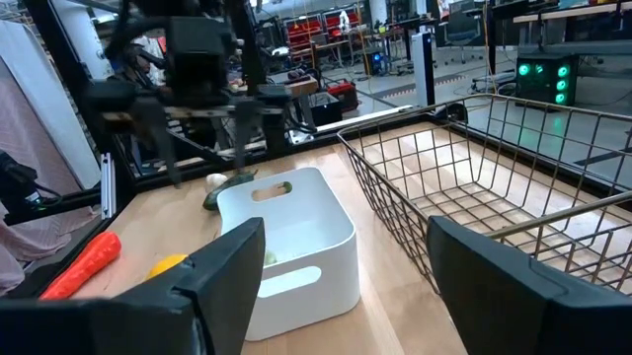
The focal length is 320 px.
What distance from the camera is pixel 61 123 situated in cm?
300.6

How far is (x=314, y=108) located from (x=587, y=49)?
2.661 meters

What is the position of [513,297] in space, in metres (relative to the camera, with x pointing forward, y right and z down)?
(0.067, 0.042, 0.025)

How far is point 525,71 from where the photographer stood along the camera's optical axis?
331.9 centimetres

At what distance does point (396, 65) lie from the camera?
4.512 metres

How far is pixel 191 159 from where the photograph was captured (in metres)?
0.908

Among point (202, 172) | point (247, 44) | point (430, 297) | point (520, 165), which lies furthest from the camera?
point (202, 172)

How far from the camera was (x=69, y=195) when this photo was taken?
0.815m

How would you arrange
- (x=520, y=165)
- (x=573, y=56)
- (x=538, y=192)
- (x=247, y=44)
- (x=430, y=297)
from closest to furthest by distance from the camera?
(x=430, y=297) < (x=538, y=192) < (x=520, y=165) < (x=247, y=44) < (x=573, y=56)

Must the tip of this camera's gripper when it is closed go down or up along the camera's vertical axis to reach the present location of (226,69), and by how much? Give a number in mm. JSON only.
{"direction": "up", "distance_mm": 124}

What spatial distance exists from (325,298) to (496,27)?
463.7 cm

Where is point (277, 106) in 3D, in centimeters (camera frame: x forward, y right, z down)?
(34.7, -4.1, -7.8)

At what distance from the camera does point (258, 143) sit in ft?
2.763

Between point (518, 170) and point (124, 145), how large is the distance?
82.5 centimetres

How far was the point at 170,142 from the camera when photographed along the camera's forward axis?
290 millimetres

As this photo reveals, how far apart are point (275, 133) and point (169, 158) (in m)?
0.479

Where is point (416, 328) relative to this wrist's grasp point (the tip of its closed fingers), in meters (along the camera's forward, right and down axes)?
(0.161, 0.074, 0.108)

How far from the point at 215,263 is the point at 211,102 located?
0.903 ft

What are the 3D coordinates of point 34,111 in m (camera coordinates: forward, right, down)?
(2.729, -2.426, -0.578)

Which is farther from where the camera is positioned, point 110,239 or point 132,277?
point 110,239

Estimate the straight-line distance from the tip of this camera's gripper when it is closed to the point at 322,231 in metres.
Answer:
0.328

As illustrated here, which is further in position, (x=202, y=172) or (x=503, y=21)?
(x=503, y=21)

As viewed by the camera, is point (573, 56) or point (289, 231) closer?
point (289, 231)

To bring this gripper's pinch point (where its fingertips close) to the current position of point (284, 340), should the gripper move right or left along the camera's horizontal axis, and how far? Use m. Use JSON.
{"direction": "left", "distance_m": 0.039}

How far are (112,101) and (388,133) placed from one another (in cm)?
59.4

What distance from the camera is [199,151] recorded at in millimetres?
793

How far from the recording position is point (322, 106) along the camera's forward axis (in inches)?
106.76
